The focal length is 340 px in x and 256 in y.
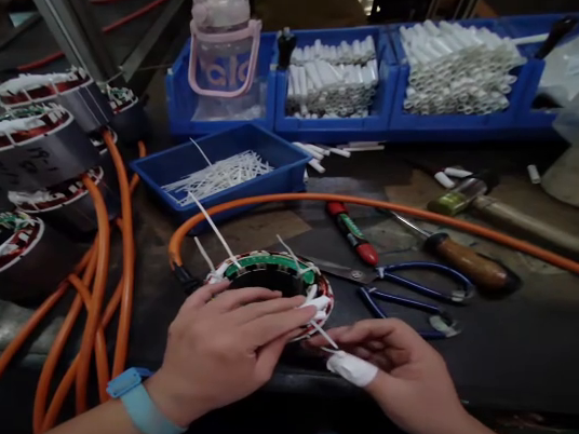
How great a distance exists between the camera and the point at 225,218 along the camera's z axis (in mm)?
474

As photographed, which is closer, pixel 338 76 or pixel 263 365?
pixel 263 365

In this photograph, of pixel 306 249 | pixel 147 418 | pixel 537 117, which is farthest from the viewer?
pixel 537 117

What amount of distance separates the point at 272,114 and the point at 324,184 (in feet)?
0.49

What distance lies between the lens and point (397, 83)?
53.6 cm

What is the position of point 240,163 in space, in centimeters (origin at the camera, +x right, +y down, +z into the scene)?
(-7.4, -9.8, 52.9)

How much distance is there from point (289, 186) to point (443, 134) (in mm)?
244

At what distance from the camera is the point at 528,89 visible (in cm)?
53.2

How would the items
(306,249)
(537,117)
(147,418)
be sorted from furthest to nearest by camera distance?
1. (537,117)
2. (306,249)
3. (147,418)

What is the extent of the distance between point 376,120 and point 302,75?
0.14 metres

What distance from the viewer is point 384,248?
1.388 ft

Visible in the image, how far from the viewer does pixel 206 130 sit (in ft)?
1.79

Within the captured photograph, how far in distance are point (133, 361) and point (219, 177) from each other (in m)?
0.34

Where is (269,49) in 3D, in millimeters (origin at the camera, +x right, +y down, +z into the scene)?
(-35, -301, 572)

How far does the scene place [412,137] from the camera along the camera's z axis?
1.853ft

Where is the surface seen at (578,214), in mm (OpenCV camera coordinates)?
(342, 5, 470)

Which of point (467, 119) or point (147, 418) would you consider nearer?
point (147, 418)

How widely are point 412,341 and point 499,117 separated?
45.3cm

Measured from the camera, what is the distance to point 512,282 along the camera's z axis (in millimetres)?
345

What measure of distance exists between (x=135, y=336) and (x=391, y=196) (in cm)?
39.6

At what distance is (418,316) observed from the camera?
1.151 feet

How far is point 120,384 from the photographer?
0.20 metres

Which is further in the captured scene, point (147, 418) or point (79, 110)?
point (79, 110)
